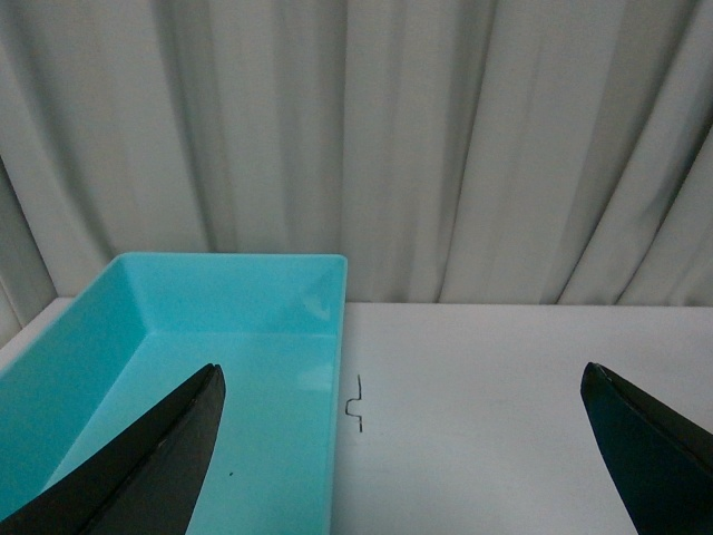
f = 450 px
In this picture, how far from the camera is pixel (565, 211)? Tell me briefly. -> The distance between the lens and pixel (565, 211) is 49 centimetres.
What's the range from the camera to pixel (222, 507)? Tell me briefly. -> The distance from the camera to pixel (222, 507) is 33 centimetres.
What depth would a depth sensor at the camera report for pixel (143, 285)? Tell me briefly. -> Along the camera's viewing axis, pixel (143, 285) is 48 centimetres out.
